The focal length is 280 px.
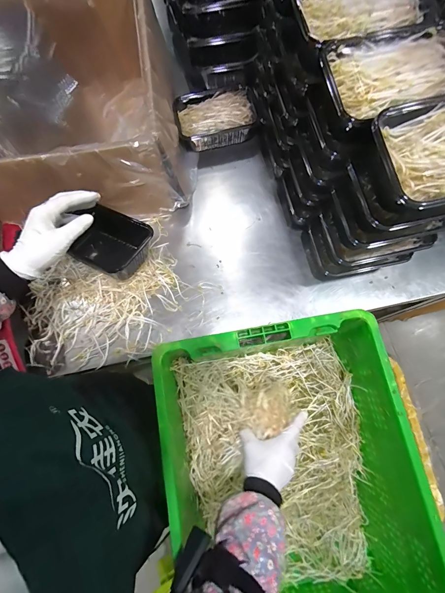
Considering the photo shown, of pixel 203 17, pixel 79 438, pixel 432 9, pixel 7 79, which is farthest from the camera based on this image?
pixel 203 17

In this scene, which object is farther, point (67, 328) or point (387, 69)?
point (67, 328)

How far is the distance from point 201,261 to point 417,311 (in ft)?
2.887

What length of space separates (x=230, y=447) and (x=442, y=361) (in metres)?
1.328

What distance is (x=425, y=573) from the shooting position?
1.465 feet

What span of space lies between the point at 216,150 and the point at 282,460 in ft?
2.217

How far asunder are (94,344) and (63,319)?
0.090 m

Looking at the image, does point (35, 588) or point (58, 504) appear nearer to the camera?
point (35, 588)

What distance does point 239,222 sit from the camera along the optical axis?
0.638 metres

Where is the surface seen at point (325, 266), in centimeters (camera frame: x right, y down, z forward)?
(19.9, -5.8, 54.9)

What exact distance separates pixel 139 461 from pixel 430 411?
1.343 m

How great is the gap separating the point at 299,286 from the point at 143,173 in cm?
37.0

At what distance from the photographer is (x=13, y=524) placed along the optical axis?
19.7 centimetres

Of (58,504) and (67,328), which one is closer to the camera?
(58,504)

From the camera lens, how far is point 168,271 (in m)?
0.602

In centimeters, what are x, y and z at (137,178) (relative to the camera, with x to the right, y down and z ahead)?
(-15.4, -21.3, 51.4)

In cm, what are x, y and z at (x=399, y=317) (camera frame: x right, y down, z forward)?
(66.9, 7.9, 107.2)

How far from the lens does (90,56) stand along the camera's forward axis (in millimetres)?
671

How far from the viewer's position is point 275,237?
63.3cm

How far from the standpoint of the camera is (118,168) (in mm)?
483

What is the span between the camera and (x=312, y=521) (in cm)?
66.5

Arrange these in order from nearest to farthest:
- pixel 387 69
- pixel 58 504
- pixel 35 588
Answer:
pixel 35 588 → pixel 58 504 → pixel 387 69

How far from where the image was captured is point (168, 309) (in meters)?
0.587
